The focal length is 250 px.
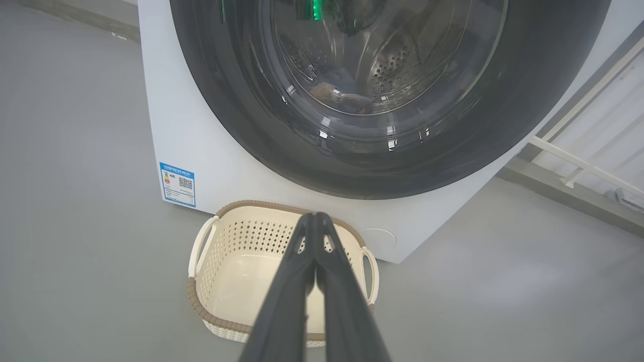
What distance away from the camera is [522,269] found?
73.6 cm

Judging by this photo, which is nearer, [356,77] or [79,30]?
[356,77]

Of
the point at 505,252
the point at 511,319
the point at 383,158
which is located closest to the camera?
the point at 383,158

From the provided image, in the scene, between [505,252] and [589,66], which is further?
[505,252]

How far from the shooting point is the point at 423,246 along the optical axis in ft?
2.225

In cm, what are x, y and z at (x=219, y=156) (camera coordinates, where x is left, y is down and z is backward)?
(17.6, -3.1, -41.8)

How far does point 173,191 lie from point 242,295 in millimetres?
246

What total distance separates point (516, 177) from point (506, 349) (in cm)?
97.4

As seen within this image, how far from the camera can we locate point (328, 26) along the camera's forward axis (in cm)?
29.6

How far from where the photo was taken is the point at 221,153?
413mm

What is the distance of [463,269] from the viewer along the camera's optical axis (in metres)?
0.659

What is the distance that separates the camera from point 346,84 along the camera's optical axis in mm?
338

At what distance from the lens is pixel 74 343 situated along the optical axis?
1.066 feet

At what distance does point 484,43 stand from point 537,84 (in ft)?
0.249

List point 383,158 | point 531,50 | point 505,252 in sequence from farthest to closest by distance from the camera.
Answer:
point 505,252, point 383,158, point 531,50

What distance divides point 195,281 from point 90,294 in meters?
0.208

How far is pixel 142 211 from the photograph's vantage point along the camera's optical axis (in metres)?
0.501

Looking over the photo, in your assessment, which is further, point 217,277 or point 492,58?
point 217,277

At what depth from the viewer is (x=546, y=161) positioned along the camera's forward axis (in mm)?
1311

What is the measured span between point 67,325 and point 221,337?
0.226 metres

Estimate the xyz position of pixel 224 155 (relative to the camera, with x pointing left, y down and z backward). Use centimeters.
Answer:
(16.5, -3.3, -41.5)

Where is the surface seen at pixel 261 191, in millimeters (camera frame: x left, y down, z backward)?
(115, 31, -464)

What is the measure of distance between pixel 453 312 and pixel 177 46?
725mm
